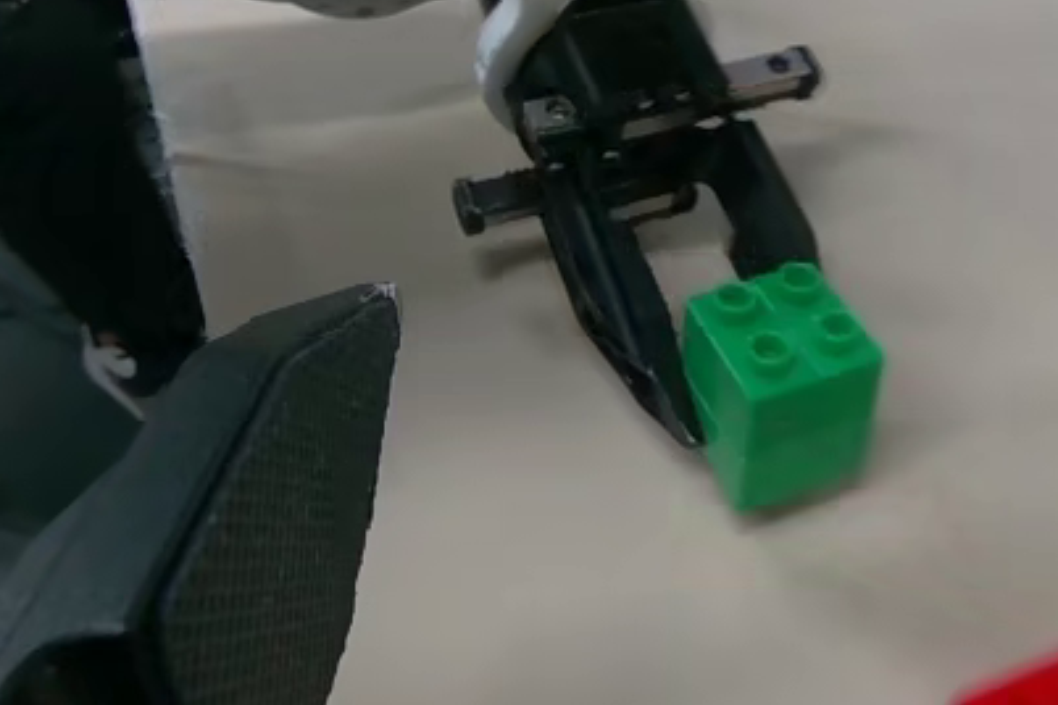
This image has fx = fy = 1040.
Width-wise, the green cube at (780, 361) comes in at 0.04 metres.
